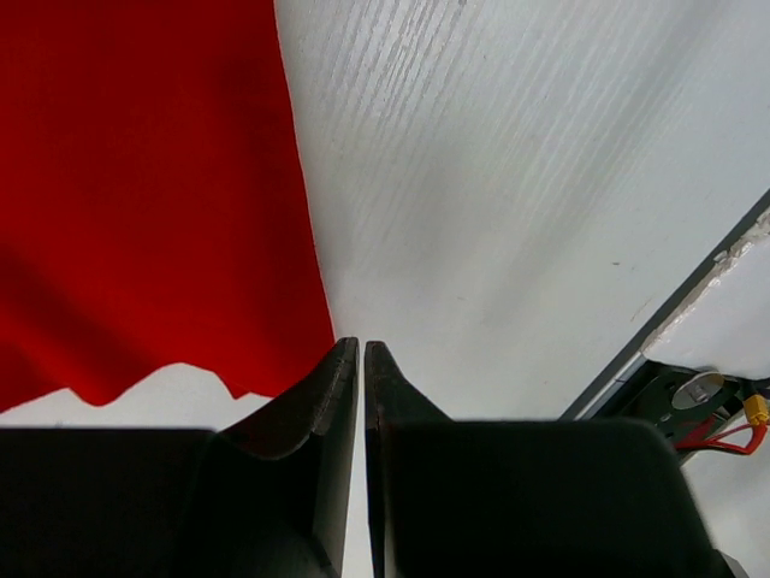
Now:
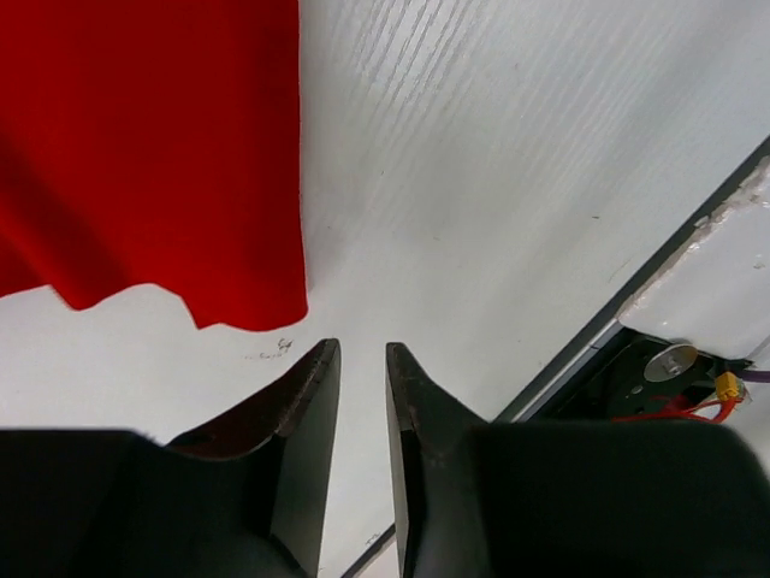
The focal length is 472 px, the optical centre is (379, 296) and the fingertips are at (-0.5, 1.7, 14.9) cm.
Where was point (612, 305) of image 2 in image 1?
[636, 341]
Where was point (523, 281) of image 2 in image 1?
[547, 327]
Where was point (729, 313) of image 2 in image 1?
[753, 339]
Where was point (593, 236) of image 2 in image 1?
[614, 280]
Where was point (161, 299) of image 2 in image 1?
[195, 377]
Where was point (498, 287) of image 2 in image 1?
[522, 334]
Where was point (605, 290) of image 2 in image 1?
[629, 329]
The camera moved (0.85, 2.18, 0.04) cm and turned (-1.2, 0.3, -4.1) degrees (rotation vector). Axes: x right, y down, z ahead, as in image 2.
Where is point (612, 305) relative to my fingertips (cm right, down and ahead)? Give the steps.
Match in image 1: (636, 341)
Lens distortion: small
With the camera's turn undone = (636, 341) rotated by (1.2, -0.3, 4.1) degrees = (629, 349)
Disparity in y = 349 - 305 = 44 px
Pixels from centre = 349 - 296 = 53 px
Depth = (focal length * move down - pixels from centre * move ahead) / disparity = (472 * 2.18 - 53 * 0.04) / 44 = (1028.96 - 2.12) / 44 = 1026.84 / 44 = 23.3 cm
Right of the camera ~ 11.7 cm
Down from the camera ~ 0.4 cm
Offset = (right, down, depth) - fingertips = (11.7, 0.4, 23.3) - (-0.5, 1.7, 14.9) = (12.2, -1.3, 8.4) cm
Between the fingers? no
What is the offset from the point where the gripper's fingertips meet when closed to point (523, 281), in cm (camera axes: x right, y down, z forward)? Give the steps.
Match in image 1: (547, 327)
Lens distortion: small
With the camera's turn undone = (547, 327) rotated by (1.2, -0.3, 4.1) degrees = (542, 329)
Disparity in y = 329 - 281 = 48 px
Pixels from centre = 329 - 296 = 33 px
Depth = (focal length * move down - pixels from centre * move ahead) / disparity = (472 * 2.18 - 33 * 0.04) / 48 = (1028.96 - 1.32) / 48 = 1027.64 / 48 = 21.4 cm
Right of the camera = (x - centre x) * depth / focal length = (523 - 379) * 21.4 / 472 = 6.5 cm
Down from the camera = (y - centre y) * depth / focal length = (281 - 296) * 21.4 / 472 = -0.7 cm
Offset = (right, down, depth) - fingertips = (6.5, -0.7, 21.4) - (-0.5, 1.7, 14.9) = (7.0, -2.4, 6.5) cm
Between the fingers? no
